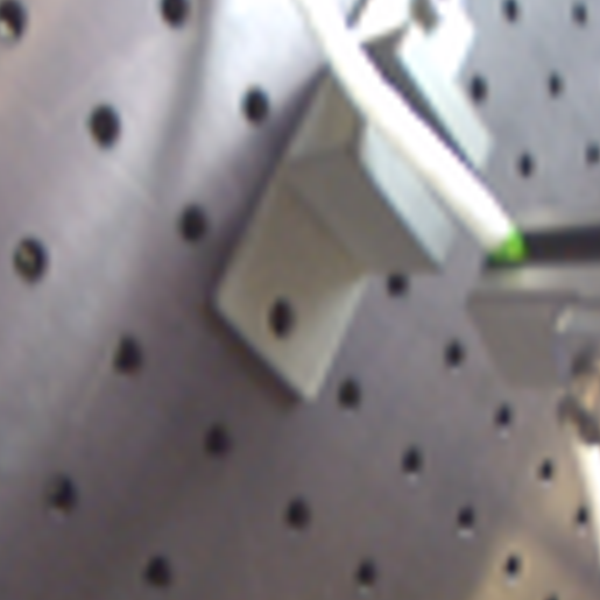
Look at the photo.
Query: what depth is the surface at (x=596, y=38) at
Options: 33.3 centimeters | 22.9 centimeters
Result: 22.9 centimeters
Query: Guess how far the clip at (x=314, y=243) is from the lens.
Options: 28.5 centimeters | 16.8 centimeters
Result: 16.8 centimeters
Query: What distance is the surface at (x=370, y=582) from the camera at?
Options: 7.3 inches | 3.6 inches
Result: 7.3 inches
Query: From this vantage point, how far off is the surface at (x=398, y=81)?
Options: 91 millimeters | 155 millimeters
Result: 155 millimeters
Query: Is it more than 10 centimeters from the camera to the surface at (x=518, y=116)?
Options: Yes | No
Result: Yes
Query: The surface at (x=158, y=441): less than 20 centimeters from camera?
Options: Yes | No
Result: Yes
